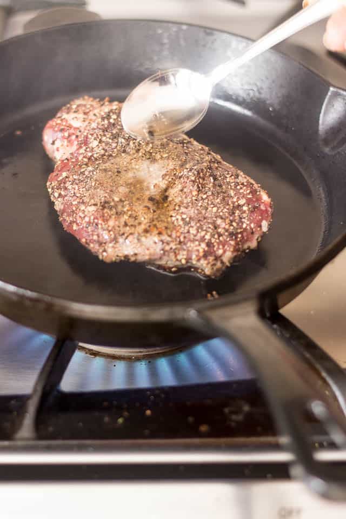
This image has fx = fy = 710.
(1) What is the maximum extent of the spoon bowl? [centimeters] No need to be exact.
Solution: 7
(2) Tell me the distance between the camera and the peppercorn crusted steak at x=150, y=193. [centimeters] No need to be exact.
Solution: 46
(3) How far does the peppercorn crusted steak at x=150, y=193 extend at its longest? [centimeters] No need to be exact.
Solution: 15
(4) Between the spoon bowl and the stove burner, which is at greater depth?
Solution: spoon bowl
(5) The spoon bowl width? [centimeters] No need to be exact.
Solution: 5
(6) Give the 3D distance separating the stove burner at x=130, y=351 and the spoon bowl at x=166, y=104. [centimeters] No need to be exact.
Solution: 20
